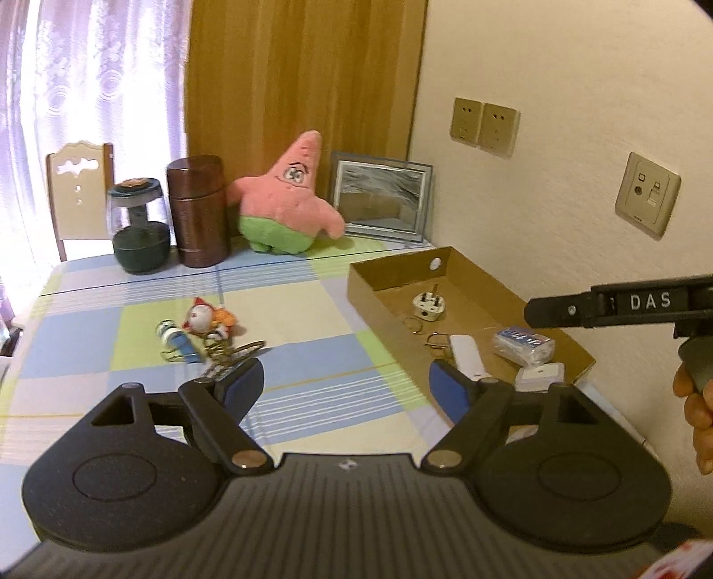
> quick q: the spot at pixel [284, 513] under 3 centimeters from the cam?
Nope.
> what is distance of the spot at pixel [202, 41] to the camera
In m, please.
0.449
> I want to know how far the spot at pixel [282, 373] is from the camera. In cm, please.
40.1
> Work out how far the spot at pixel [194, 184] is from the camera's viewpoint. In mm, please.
510
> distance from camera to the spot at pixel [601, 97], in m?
0.306
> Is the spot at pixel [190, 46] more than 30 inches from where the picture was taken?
Nope.
